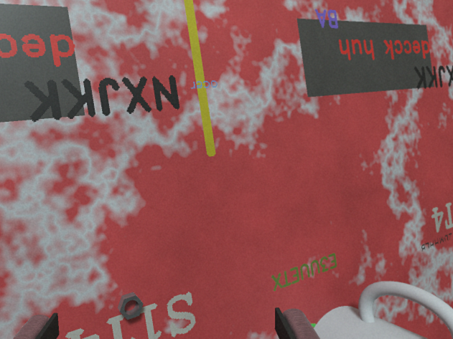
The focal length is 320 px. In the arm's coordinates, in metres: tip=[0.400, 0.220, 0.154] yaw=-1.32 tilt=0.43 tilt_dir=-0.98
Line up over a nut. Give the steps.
Nut: at (134, 310)
Going straight down, the gripper lands at: (130, 276)
Error right in the image ≈ 0.002 m
Error up in the image ≈ -0.020 m
Image right, in the arm's axes = (cos(yaw), sin(yaw)) = (cos(-1.32), sin(-1.32)) = (0.248, -0.969)
Image up, in the arm's axes = (-sin(yaw), cos(yaw)) = (0.969, 0.248)
Move = error right × image right + error up × image up = 0.002 × (0.248, -0.969) + (-0.020) × (0.969, 0.248) = (-0.019, -0.007) m
Target = tip + move = (0.400, 0.220) + (-0.019, -0.007) = (0.381, 0.213) m
Length of the move = √((-0.019)² + (-0.007)²) = 0.02025 m
Lined up already (within 0.02 m)? 0.02025 ≥ 0.02, so no
